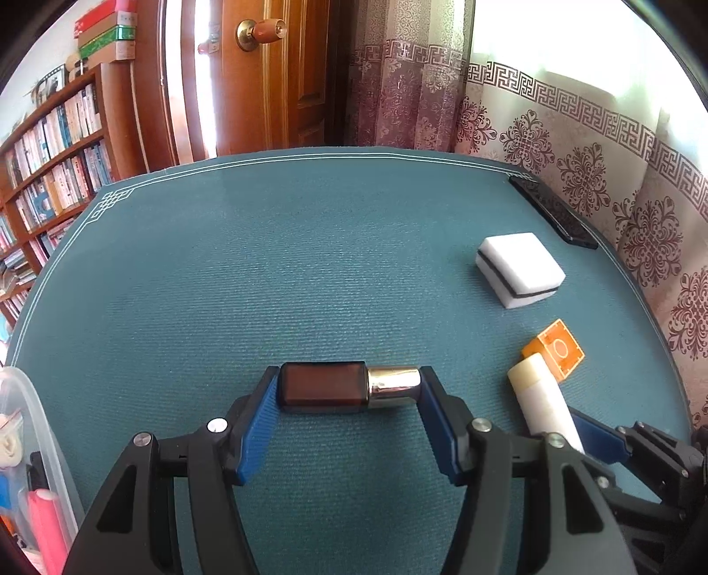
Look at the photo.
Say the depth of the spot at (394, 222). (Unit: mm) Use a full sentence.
The spot at (394, 222) has a depth from the camera of 224 millimetres.
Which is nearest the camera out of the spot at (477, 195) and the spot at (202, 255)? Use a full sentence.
The nearer to the camera, of the spot at (477, 195) and the spot at (202, 255), is the spot at (202, 255).
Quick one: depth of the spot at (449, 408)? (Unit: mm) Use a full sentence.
Relative to the camera, the spot at (449, 408) sits at a depth of 84 millimetres.
